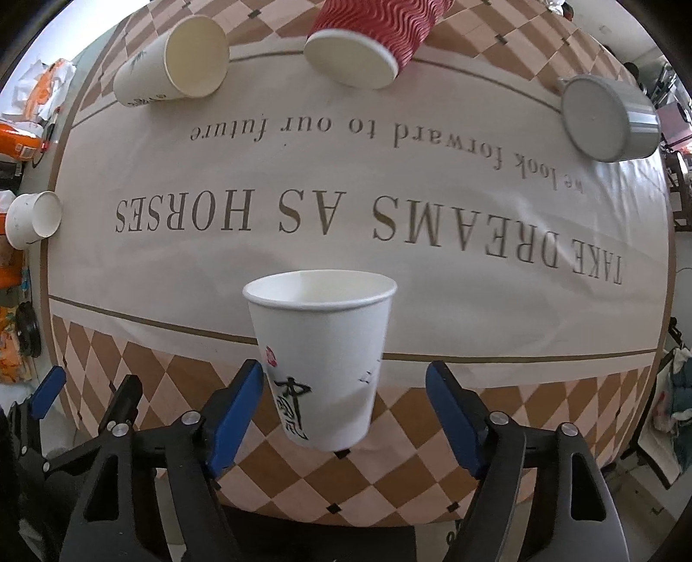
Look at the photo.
1. Camera distance of the spot at (x=402, y=295)?
a) 28.1 centimeters
b) 78.8 centimeters
c) 47.0 centimeters
d) 16.8 centimeters
d)
2. is the spot at (x=295, y=308) nearer to camera compared to the spot at (x=117, y=244)
a) Yes
b) No
a)
3. How far is the spot at (x=340, y=286) from where the picture was taken?
a) 53.3 centimeters
b) 15.3 centimeters
c) 99.6 centimeters
d) 28.5 centimeters
b)
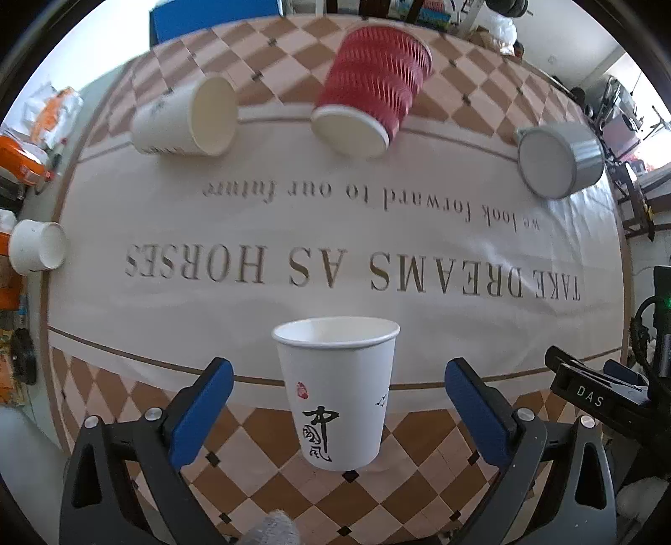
4. Camera distance of the spot at (x=363, y=325)?
a) 2.0 centimeters
b) 8.4 centimeters
c) 4.1 centimeters
d) 17.3 centimeters
d)
5. is the spot at (x=384, y=366) nearer to camera compared to the spot at (x=398, y=154)
a) Yes
b) No
a)
6. How far is the spot at (x=313, y=490) from where the picture was taken?
a) 31.9 centimeters
b) 17.3 centimeters
b)
